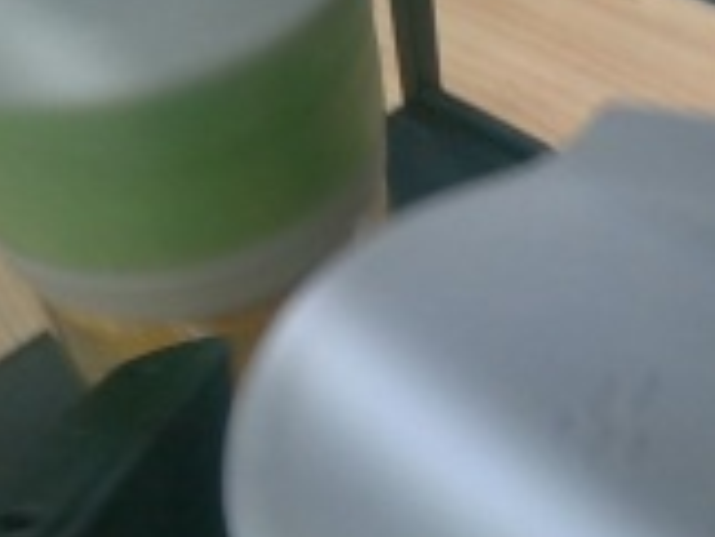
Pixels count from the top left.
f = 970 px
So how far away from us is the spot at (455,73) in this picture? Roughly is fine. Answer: 41 centimeters.
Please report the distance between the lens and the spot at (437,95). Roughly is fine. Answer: 37 centimeters.
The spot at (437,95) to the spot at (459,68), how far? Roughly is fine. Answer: 5 centimeters.
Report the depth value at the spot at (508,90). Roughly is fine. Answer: 40 centimeters.
